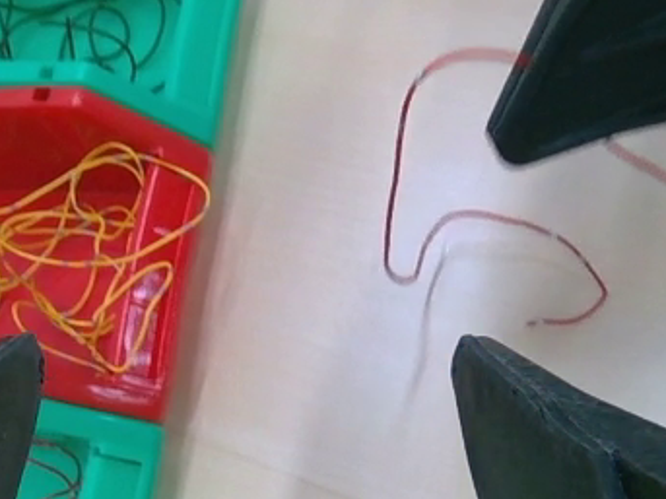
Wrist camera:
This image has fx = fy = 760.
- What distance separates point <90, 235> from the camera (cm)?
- 35.2 centimeters.
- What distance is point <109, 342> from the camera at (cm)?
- 30.0 centimeters.
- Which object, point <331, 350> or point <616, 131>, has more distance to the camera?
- Point <331, 350>.
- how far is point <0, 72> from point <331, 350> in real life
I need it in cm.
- 17.8 centimeters.
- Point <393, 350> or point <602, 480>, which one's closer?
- Point <602, 480>.
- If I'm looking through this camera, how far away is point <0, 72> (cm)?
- 30.0 centimeters.
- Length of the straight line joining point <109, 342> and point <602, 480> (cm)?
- 24.5 centimeters.
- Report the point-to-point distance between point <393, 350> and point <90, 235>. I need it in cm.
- 15.1 centimeters.
